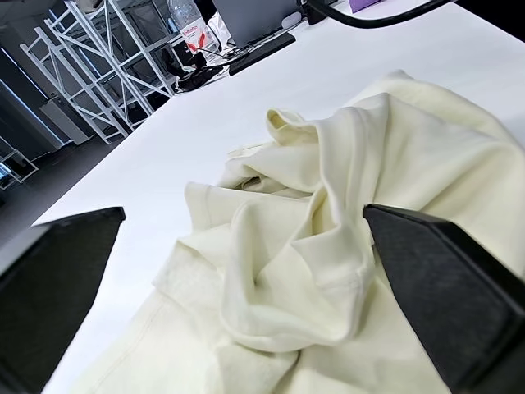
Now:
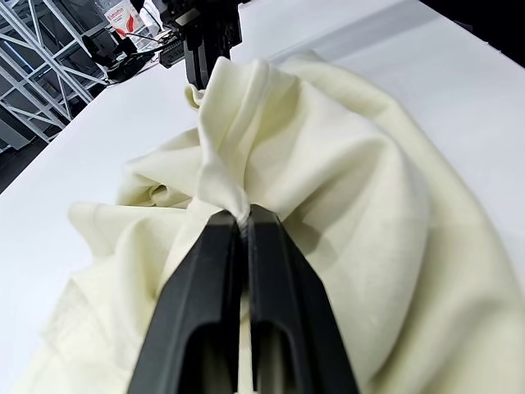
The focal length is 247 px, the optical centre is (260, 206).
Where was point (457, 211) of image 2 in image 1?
out of view
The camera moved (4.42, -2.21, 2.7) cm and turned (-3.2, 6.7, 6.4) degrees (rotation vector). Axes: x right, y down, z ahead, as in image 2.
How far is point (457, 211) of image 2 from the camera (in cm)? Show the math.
Same point in image 1: out of view, so can't triangulate
Depth ~ 8.9 cm
